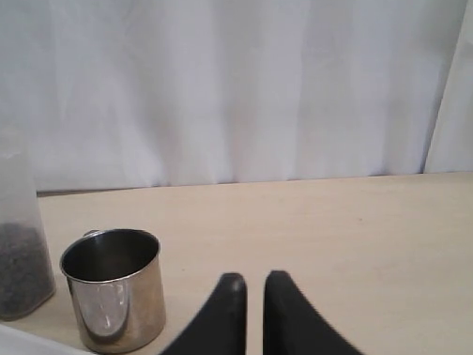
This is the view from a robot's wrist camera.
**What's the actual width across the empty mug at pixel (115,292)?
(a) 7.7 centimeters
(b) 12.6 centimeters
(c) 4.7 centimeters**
a

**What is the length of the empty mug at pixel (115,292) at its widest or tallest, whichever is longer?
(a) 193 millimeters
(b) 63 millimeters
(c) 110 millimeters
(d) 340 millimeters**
c

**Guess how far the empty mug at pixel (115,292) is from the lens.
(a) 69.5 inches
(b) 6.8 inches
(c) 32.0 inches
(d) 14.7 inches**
d

